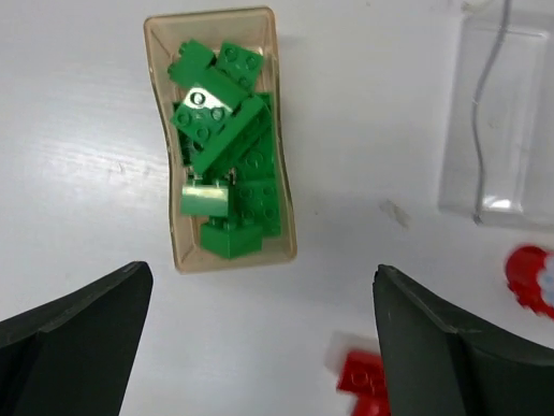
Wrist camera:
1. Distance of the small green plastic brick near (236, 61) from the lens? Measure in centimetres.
29.8 cm
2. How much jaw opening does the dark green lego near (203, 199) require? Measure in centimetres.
2.2 cm
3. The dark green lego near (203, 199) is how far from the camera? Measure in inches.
10.9 in
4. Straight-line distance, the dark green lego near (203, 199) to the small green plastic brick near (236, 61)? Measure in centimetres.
10.3 cm
